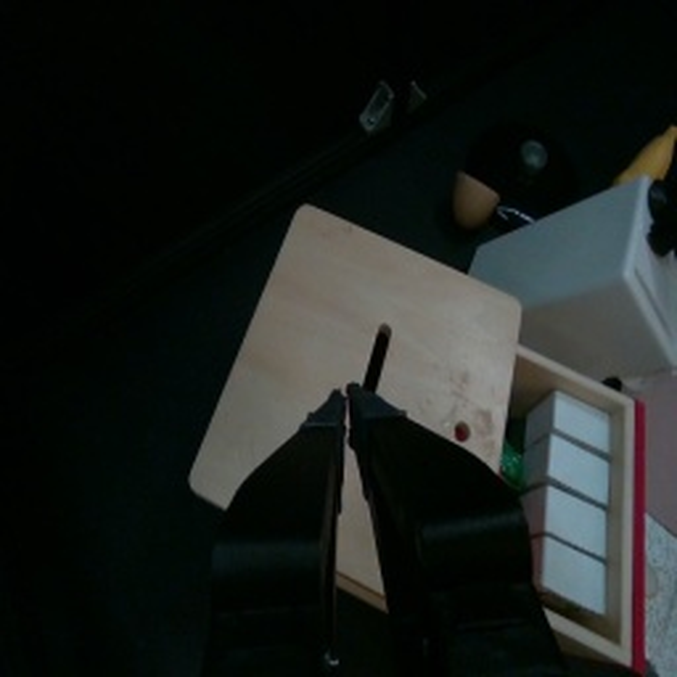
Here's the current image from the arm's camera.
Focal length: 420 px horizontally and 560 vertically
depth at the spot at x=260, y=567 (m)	0.07
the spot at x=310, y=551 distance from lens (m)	0.07
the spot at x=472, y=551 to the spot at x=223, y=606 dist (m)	0.04
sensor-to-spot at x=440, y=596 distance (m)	0.07
